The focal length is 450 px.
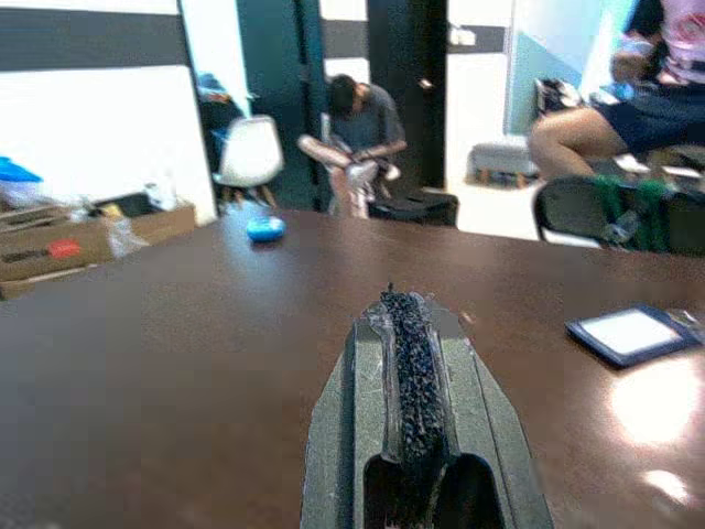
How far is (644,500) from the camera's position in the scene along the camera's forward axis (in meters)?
0.284

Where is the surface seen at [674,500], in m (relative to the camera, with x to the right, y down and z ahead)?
(0.204, 0.153, 0.283)

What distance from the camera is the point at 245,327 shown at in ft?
1.755

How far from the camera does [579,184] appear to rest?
0.903 metres

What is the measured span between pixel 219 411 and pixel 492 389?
361 mm

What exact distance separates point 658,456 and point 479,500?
33.9 centimetres

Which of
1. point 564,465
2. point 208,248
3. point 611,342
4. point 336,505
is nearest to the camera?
point 336,505

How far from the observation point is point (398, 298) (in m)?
0.101

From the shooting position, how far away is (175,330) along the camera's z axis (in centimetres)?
54.2

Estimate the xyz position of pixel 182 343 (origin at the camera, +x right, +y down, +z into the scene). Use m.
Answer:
(-0.196, 0.096, 0.511)

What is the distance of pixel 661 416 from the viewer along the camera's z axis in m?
0.358

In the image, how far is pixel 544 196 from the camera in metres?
0.980

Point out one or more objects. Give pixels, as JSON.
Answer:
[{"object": "white chair", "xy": [251, 152]}]

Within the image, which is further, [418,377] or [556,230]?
[556,230]

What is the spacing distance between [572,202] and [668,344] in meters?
0.543

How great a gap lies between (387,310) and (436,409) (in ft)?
0.089

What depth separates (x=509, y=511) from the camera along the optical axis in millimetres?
62

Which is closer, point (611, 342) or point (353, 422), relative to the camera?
point (353, 422)
